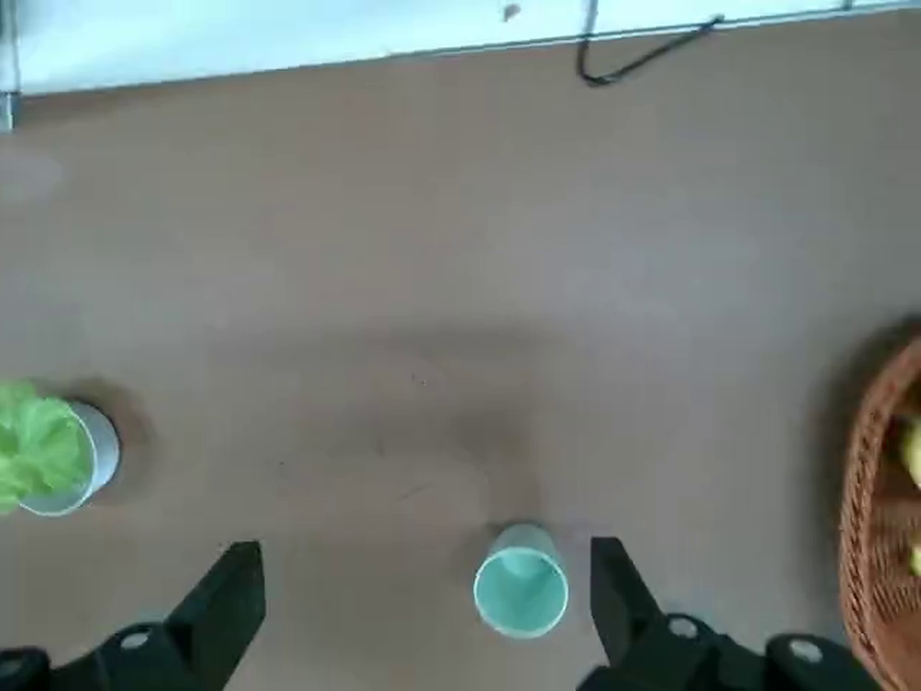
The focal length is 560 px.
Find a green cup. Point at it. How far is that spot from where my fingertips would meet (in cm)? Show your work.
Where the fingertips would meet: pixel (431, 543), depth ≈ 15.6 cm
Green cup: pixel (520, 583), depth ≈ 51.6 cm
Ahead = object depth - fingertip depth = 51.6 - 15.6 = 36.0 cm
Right of the fingertips ≈ 6.2 cm
Down from the fingertips ≈ 16.4 cm
Distance = √(ahead² + right² + down²) = √(36.0² + 6.2² + 16.4²) = 40.0 cm
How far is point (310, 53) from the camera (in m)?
0.537
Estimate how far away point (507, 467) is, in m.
0.535
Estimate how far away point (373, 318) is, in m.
0.545
